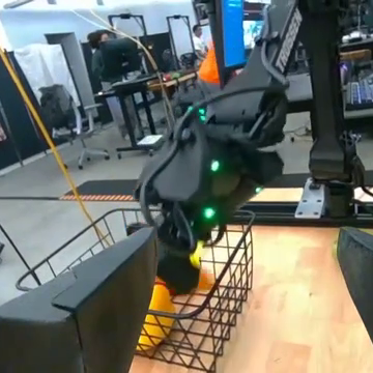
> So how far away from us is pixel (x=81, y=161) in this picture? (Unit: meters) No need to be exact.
5.11
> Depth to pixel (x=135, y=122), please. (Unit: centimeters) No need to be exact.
517
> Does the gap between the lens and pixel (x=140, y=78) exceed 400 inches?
no
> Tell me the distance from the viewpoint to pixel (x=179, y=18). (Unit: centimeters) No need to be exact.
560
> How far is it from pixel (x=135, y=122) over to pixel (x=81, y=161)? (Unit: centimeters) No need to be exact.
97
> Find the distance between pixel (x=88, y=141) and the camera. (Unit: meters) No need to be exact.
5.85
